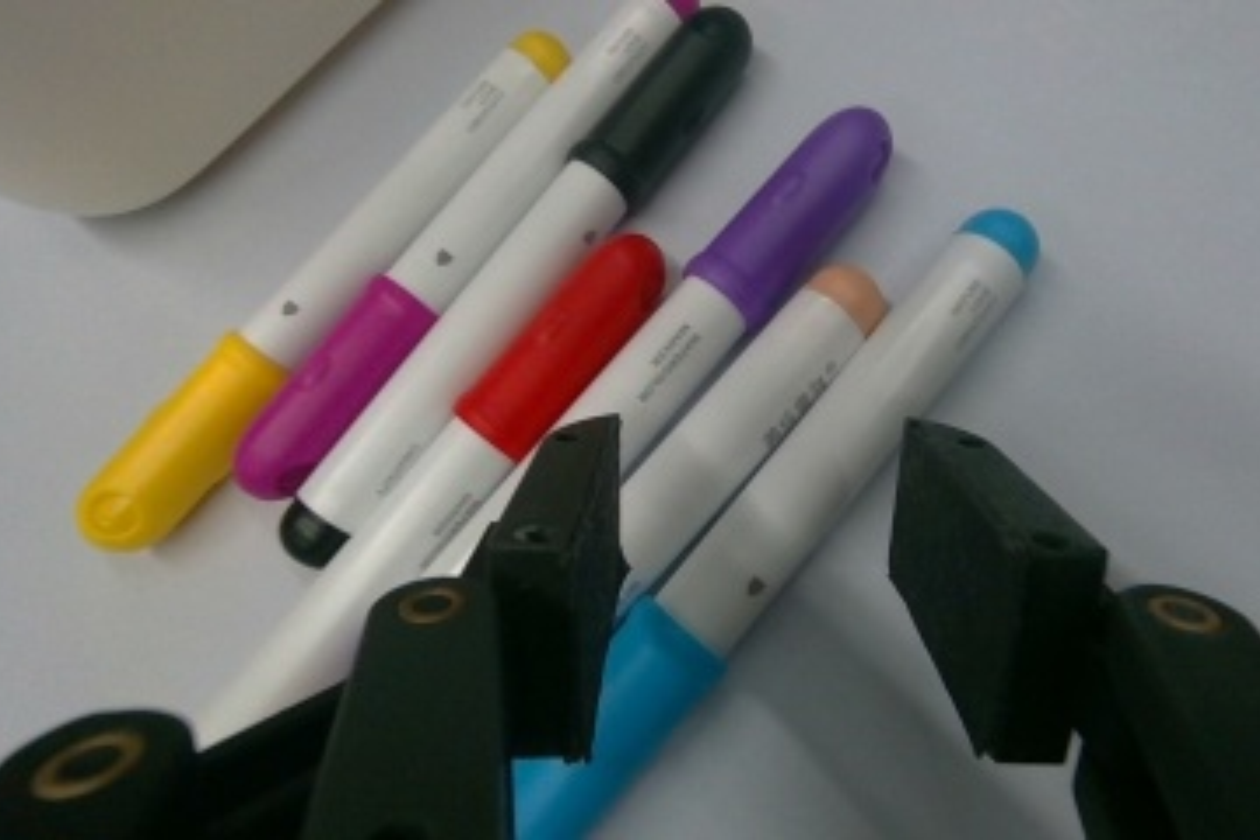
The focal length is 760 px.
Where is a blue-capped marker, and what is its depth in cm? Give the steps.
Pixel: (684, 628)
Opposite edges: (736, 499), (807, 555)
Size in the image = √((807 − 736)² + (555 − 499)²) = 90 px
True size ≈ 1.4 cm
Depth = focal length × true size / size in the image = 760 × 1.4 / 90 = 11.8 cm
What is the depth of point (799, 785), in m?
0.119
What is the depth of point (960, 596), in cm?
7.8
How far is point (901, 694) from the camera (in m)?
0.121
